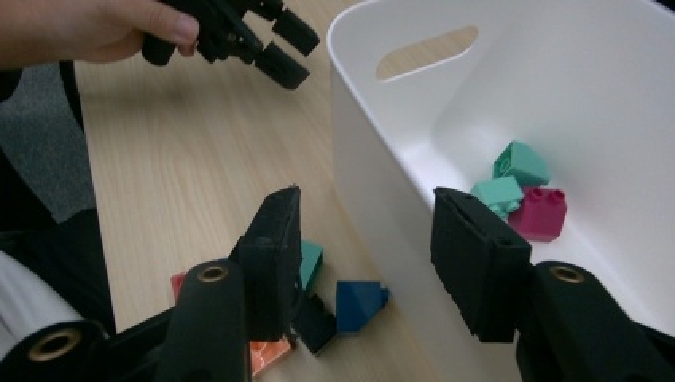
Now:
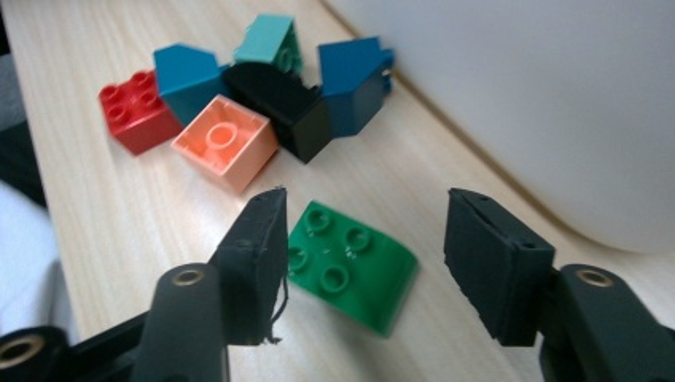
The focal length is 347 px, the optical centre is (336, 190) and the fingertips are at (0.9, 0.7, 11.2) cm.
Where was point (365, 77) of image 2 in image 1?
[367, 317]
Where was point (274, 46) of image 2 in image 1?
[307, 274]
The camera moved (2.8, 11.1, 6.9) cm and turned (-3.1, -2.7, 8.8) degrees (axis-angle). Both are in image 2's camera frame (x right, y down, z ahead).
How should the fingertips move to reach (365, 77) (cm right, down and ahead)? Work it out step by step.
Match in image 1: (367, 317)
Lens distortion: small
With the camera's turn undone = (367, 317) rotated by (3.1, 2.7, -8.8) degrees = (400, 290)
Disparity in y = 290 - 77 = 213 px
Pixels from centre = 290 - 190 = 100 px
Depth = (focal length * move down - pixels from centre * move ahead) / disparity = (347 * 11.1 - 100 * 6.9) / 213 = (3851.7 - 690) / 213 = 3161.7 / 213 = 14.8 cm
Right of the camera = (x - centre x) * depth / focal length = (365 - 336) * 14.8 / 347 = 1.2 cm
Down from the camera = (y - centre y) * depth / focal length = (77 - 190) * 14.8 / 347 = -4.8 cm
From the fingertips = (right, down, depth) - fingertips = (1.2, -4.8, 14.8) - (0.9, 0.7, 11.2) = (0.3, -5.5, 3.6) cm
Is that point where the fingertips would close? no
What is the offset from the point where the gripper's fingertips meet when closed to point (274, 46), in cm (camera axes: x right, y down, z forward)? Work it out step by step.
Match in image 1: (307, 274)
Lens distortion: small
With the camera's turn undone = (307, 274) rotated by (3.1, 2.7, -8.8) degrees = (335, 256)
Disparity in y = 256 - 46 = 210 px
Pixels from centre = 256 - 190 = 66 px
Depth = (focal length * move down - pixels from centre * move ahead) / disparity = (347 * 11.1 - 66 * 6.9) / 210 = (3851.7 - 455.4) / 210 = 3396.3 / 210 = 16.2 cm
Right of the camera = (x - centre x) * depth / focal length = (274 - 336) * 16.2 / 347 = -2.9 cm
Down from the camera = (y - centre y) * depth / focal length = (46 - 190) * 16.2 / 347 = -6.7 cm
From the fingertips = (right, down, depth) - fingertips = (-2.9, -6.7, 16.2) - (0.9, 0.7, 11.2) = (-3.8, -7.4, 5.0) cm
Is that point where the fingertips would close? no
